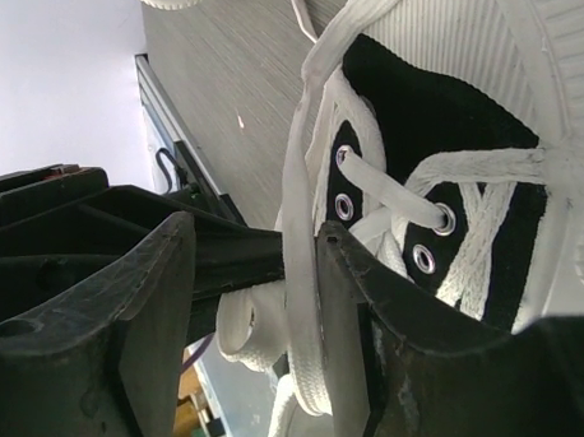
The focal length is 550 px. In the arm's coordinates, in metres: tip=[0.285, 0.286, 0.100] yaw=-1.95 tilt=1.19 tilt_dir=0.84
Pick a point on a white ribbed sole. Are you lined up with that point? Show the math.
White ribbed sole: pixel (538, 17)
Where the gripper would land if lowered vertically: (254, 221)
Error right in the image ≈ 0.032 m
Error up in the image ≈ 0.060 m
Image right, in the arm's axes = (cos(yaw), sin(yaw)) = (cos(-1.95), sin(-1.95)) = (-0.370, -0.929)
Image up, in the arm's axes = (-sin(yaw), cos(yaw)) = (0.929, -0.370)
Move = error right · image right + error up · image up = 0.032 · (-0.370, -0.929) + 0.060 · (0.929, -0.370) = (0.044, -0.052) m
Target = tip + move = (0.285, 0.286) + (0.044, -0.052) = (0.329, 0.234) m
Distance to move = √(0.044² + (-0.052)²) = 0.068 m
Lined up (within 0.02 m)? 0.068 ≥ 0.02, so no
